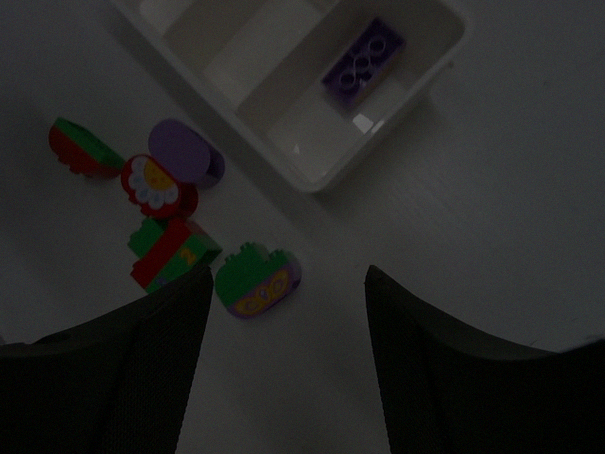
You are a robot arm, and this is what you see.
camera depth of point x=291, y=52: 25.6cm
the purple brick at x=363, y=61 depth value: 28.8cm
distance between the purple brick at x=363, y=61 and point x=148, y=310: 26.1cm
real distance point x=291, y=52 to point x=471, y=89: 14.9cm
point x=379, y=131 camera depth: 22.9cm
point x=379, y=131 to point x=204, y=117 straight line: 18.1cm
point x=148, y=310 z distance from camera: 9.7cm
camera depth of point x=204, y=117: 33.8cm
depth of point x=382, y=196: 30.4cm
